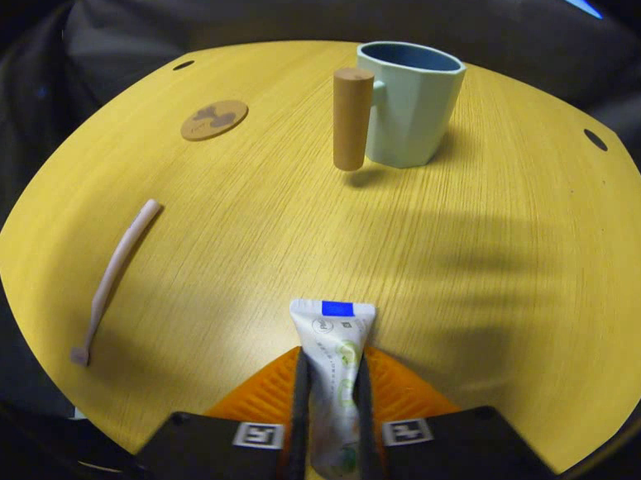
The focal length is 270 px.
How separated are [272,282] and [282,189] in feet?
0.263

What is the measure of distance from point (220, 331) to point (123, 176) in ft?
0.734

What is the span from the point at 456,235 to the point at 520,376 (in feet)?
0.394

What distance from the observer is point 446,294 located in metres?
0.144

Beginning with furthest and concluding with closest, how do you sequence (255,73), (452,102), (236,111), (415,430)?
(255,73)
(236,111)
(452,102)
(415,430)

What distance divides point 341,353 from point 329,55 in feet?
1.489

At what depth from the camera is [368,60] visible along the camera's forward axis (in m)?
0.127

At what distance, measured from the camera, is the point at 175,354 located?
0.137m

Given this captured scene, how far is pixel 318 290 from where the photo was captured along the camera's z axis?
0.503ft

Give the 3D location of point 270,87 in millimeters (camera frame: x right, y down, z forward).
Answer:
(-65, -216, 277)

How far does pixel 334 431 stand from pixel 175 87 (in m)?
0.514

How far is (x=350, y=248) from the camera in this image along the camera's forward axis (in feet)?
0.541

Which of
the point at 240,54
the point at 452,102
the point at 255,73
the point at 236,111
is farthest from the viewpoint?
the point at 240,54

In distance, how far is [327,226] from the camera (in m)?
0.173

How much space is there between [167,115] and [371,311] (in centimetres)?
35.7

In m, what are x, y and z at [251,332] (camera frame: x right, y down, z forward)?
(-0.041, 0.062, 0.143)

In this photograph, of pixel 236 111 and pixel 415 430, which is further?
pixel 236 111

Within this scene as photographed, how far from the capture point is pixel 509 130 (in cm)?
21.5

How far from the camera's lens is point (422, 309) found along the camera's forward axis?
0.141 m

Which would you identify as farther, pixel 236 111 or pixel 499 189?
pixel 236 111

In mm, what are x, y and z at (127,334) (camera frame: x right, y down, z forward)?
(-141, 77, 143)

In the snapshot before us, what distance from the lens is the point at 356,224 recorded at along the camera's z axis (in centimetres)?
17.3

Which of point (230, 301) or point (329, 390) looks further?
point (230, 301)
